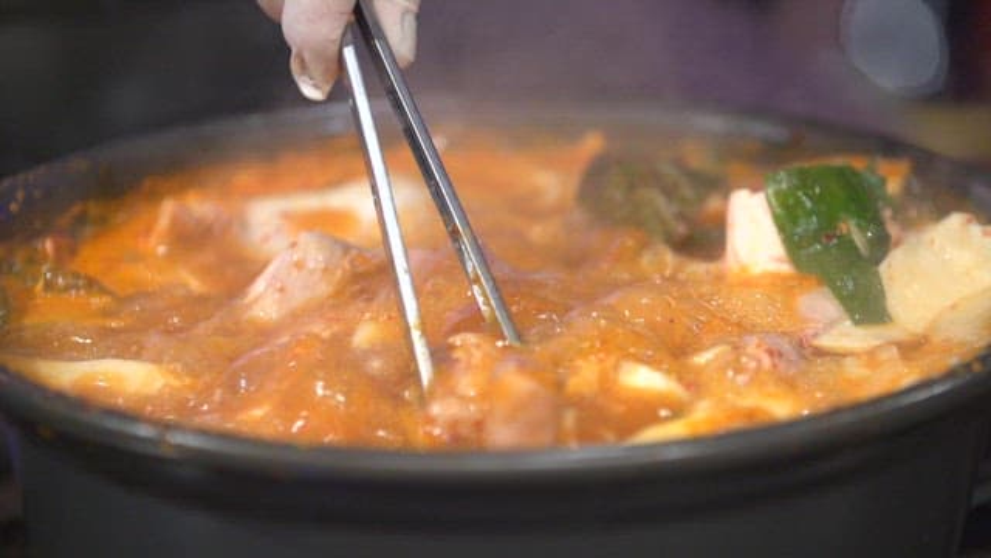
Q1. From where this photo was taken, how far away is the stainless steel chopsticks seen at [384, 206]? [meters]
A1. 0.649 m

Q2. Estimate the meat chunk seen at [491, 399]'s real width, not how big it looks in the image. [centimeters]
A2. 3.0 cm

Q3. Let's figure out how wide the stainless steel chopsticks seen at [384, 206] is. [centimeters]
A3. 0.6 cm

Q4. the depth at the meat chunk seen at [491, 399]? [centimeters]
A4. 60.0 cm

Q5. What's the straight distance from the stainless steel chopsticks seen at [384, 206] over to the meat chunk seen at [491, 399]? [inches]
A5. 3.2 in

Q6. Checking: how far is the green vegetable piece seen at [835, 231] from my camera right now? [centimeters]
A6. 73.2 cm

